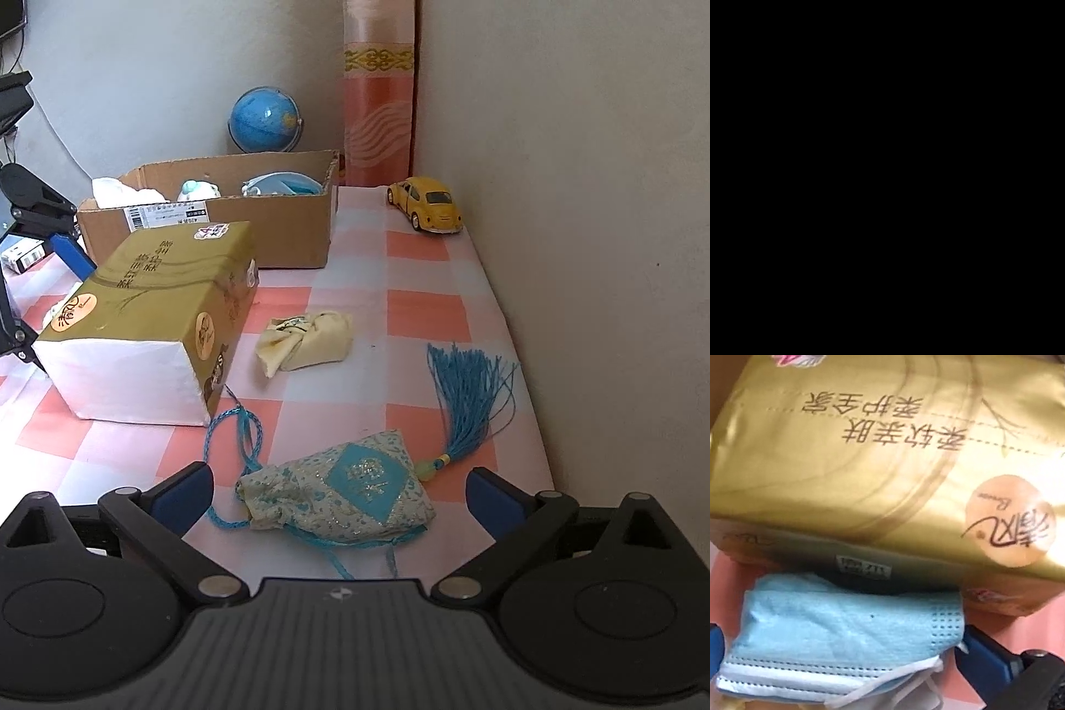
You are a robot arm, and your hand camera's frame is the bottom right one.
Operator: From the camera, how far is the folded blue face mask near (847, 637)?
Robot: The depth is 13.0 centimetres.
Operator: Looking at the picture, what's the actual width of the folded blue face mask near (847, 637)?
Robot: The folded blue face mask near (847, 637): about 4.0 centimetres.
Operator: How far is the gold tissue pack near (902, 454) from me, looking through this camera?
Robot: Close to 12.7 centimetres.
